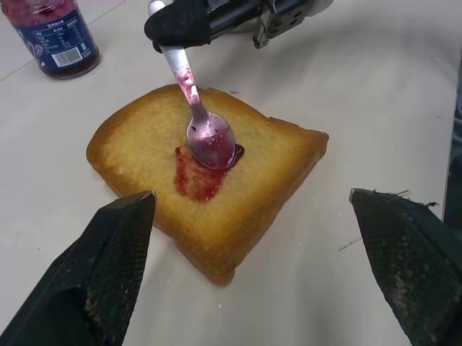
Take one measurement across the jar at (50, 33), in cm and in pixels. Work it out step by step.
Actual size ≈ 5.4 cm
Edges: (26, 45), (82, 18)
Size in pixels = √((82 - 26)² + (45 - 18)²) = 62 px
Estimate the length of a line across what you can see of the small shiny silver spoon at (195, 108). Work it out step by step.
Actual size ≈ 8.5 cm
Edges: (164, 46), (225, 168)
Size in pixels = √((225 - 164)² + (168 - 46)²) = 136 px
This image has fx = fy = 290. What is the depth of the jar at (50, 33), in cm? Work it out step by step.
Distance = focal length · actual size / size in pixels = 290 · 5.4 / 62 = 25.3 cm
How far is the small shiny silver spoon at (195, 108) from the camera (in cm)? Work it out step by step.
Distance = focal length · actual size / size in pixels = 290 · 8.5 / 136 = 18.1 cm
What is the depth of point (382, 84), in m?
0.240
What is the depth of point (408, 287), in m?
0.071
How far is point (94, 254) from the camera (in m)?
0.061
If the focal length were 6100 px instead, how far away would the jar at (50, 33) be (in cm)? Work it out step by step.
Distance = focal length · actual size / size in pixels = 6100 · 5.4 / 62 = 531.3 cm
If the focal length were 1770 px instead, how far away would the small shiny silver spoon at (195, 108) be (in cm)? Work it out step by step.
Distance = focal length · actual size / size in pixels = 1770 · 8.5 / 136 = 110.6 cm
